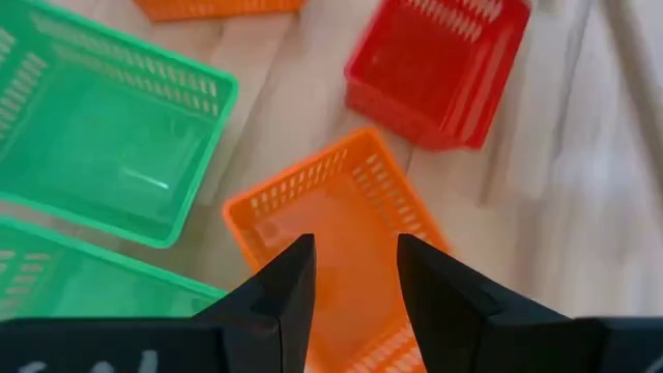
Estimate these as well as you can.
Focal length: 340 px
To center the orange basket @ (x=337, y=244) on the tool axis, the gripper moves 0.6 cm left and 7.7 cm down.
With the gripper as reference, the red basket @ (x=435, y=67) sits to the right.
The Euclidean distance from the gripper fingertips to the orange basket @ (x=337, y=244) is 15.5 cm.
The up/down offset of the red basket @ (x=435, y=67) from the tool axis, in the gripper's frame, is 5.2 cm up.
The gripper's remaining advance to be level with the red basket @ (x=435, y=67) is 23.9 cm.
